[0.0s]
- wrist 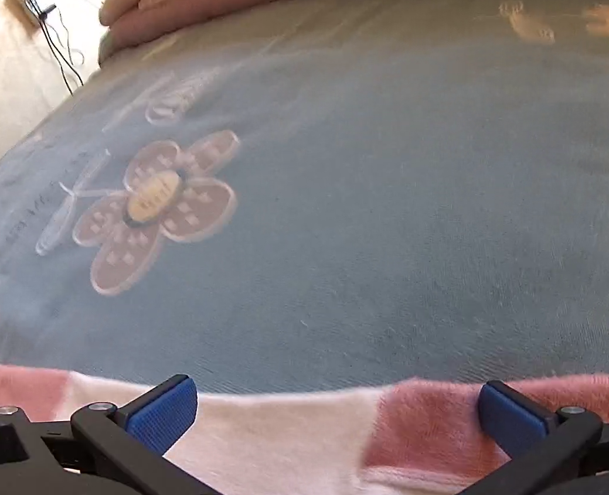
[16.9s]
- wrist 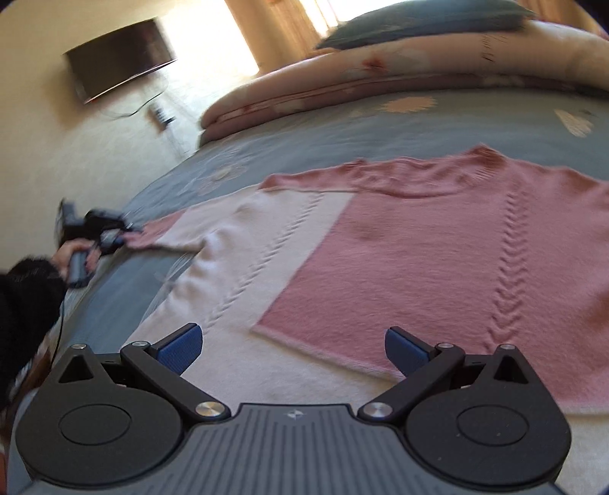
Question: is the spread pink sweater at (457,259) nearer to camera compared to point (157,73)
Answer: Yes

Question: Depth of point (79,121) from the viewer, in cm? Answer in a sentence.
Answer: Relative to the camera, point (79,121) sits at a depth of 118.8 centimeters.

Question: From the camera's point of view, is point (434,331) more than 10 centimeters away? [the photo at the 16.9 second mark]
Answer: Yes

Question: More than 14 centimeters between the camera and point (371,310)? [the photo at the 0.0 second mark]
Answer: Yes

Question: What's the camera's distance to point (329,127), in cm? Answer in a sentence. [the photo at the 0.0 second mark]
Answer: Judging by eye, point (329,127) is 29.1 centimeters from the camera.

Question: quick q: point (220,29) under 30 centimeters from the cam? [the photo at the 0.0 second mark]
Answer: No

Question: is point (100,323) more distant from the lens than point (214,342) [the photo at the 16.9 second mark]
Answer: Yes

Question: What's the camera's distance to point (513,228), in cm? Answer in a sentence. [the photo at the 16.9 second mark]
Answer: Point (513,228) sits 17.5 centimeters from the camera.

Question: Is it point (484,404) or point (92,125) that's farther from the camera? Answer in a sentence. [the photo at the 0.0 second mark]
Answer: Checking point (484,404) against point (92,125), the farther from the camera turns out to be point (92,125).

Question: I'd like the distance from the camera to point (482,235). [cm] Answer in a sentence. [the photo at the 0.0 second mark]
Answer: Along the camera's viewing axis, point (482,235) is 18.4 centimeters out.

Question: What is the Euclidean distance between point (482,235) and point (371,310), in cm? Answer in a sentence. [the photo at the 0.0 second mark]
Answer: The vector from point (482,235) to point (371,310) has a length of 6.0 centimeters.

